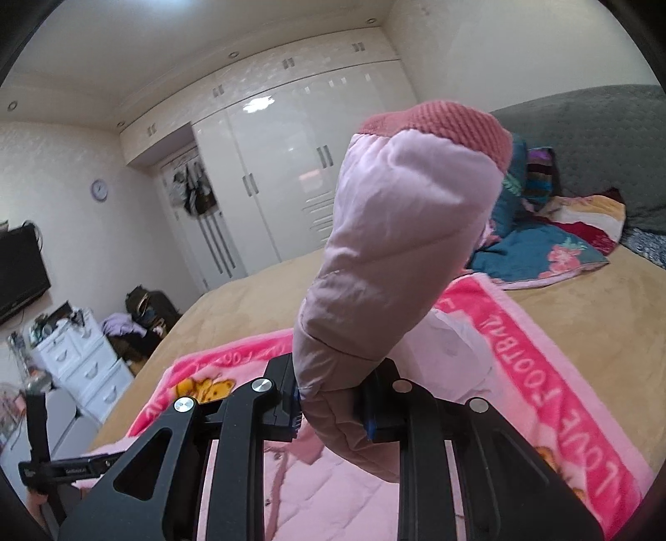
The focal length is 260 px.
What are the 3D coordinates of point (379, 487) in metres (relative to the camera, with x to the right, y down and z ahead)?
(0.062, 0.274, 0.236)

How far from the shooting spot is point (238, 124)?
7.134ft

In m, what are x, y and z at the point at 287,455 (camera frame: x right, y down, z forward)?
(-0.070, 0.296, 0.333)

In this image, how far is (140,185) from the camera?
7.937ft

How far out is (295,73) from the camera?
2.033m

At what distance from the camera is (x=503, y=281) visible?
58.4cm

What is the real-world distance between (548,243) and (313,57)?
2.739 metres

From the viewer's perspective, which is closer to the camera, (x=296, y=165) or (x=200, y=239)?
(x=296, y=165)

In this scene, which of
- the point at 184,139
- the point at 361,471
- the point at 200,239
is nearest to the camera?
the point at 361,471

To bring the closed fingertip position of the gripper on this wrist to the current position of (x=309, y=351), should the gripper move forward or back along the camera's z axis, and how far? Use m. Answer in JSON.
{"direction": "back", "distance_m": 0.053}

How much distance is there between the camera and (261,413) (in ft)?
0.224

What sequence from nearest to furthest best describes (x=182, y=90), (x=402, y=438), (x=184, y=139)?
(x=402, y=438) → (x=182, y=90) → (x=184, y=139)

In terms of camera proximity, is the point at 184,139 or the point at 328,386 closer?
the point at 328,386

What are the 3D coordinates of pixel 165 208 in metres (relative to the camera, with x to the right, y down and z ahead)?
(-2.270, -0.892, 2.896)

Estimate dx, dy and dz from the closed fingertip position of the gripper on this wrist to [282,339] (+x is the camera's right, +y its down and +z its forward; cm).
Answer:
(-14.1, 15.7, 59.1)

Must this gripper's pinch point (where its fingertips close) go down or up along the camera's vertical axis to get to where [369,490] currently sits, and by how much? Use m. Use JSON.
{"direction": "down", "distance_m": 0.244}

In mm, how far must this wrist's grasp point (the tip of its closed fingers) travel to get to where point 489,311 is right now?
541

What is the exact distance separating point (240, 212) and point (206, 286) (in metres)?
1.437

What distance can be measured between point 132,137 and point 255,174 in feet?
5.842

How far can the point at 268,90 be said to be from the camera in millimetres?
2082

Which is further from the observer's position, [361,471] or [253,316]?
[253,316]

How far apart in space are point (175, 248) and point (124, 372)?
2.161m

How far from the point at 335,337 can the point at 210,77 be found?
315.4 cm

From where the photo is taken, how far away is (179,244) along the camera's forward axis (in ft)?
10.142

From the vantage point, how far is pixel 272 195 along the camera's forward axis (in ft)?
8.031

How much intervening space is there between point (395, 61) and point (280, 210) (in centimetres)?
214.7

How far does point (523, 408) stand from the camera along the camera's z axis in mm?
266
